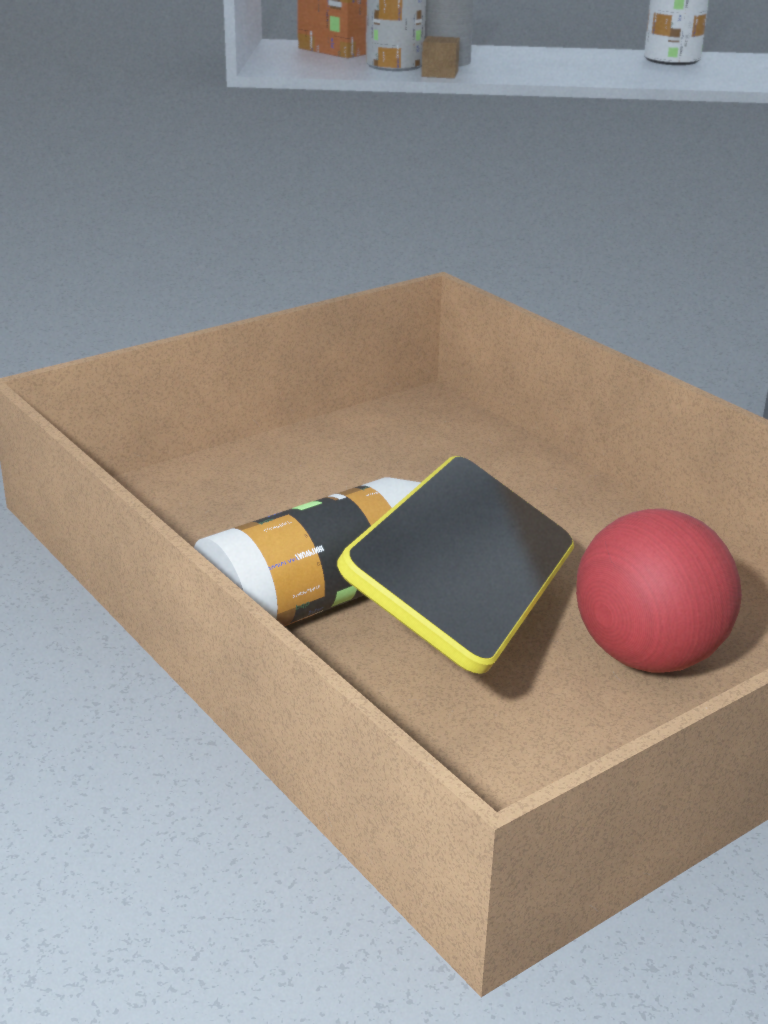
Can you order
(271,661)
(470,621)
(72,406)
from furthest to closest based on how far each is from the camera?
(72,406) > (470,621) > (271,661)

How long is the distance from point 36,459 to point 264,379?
0.17 metres

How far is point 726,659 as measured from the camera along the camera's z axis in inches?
23.74

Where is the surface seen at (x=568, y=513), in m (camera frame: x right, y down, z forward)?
(0.100, 0.001, 0.716)

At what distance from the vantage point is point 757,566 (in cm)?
67.3

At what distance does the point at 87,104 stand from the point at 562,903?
130.1 cm

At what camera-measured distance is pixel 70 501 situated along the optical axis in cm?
63.0

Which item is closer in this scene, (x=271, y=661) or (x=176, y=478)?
(x=271, y=661)

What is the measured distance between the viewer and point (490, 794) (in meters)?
0.52

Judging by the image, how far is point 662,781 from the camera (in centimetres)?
45.3

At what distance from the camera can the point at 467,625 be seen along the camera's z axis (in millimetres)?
533

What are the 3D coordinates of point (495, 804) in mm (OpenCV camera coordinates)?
(44, 115, 517)

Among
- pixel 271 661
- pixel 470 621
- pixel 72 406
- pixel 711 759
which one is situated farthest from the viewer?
pixel 72 406

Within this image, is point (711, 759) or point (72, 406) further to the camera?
point (72, 406)

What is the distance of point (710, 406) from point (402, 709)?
0.24 meters

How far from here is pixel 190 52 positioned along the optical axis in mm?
1799

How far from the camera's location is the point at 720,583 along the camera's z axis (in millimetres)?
556

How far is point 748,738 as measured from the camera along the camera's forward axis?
0.48 meters

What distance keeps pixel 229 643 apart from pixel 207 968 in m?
0.13

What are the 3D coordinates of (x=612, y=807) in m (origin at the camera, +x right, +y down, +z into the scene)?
(0.076, 0.099, 0.440)

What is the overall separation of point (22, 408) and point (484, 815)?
0.35 metres

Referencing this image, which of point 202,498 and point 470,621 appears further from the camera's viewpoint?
point 202,498

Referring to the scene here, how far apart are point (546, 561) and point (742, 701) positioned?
16.6cm
